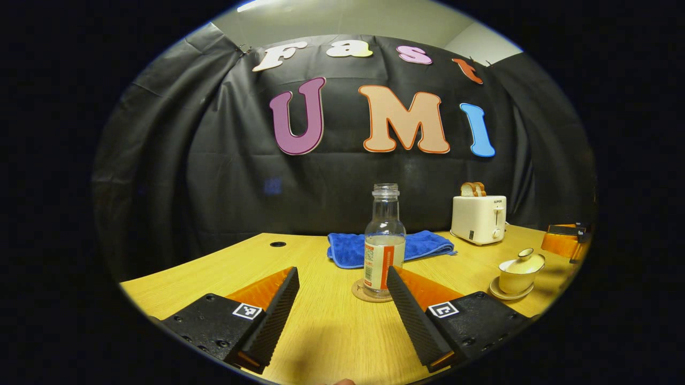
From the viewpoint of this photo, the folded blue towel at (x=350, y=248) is 0.392m away.
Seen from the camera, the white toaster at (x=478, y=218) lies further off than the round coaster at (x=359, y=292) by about 0.147m.
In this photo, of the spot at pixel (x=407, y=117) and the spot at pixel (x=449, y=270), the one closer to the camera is the spot at pixel (x=449, y=270).
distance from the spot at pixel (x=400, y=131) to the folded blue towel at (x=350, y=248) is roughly 0.473m
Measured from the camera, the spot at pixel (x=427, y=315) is 0.064m away.
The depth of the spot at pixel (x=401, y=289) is 0.102m.
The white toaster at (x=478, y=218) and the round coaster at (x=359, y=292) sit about 0.406m from each other.
